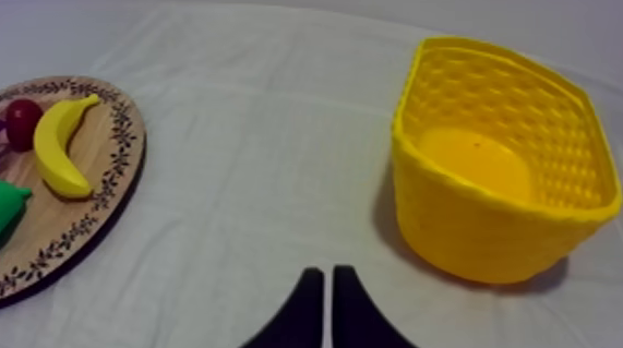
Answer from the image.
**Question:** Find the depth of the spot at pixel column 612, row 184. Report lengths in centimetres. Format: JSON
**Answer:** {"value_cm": 26}

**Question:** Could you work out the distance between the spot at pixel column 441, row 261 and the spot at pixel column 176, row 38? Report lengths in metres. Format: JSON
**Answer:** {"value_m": 0.44}

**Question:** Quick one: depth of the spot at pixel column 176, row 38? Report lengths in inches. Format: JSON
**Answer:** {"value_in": 21}

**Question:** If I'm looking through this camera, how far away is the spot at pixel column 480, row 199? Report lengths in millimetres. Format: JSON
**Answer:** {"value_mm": 233}

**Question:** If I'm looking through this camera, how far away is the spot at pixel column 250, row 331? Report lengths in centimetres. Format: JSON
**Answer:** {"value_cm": 27}

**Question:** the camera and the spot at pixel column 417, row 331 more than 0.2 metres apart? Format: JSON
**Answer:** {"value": true}

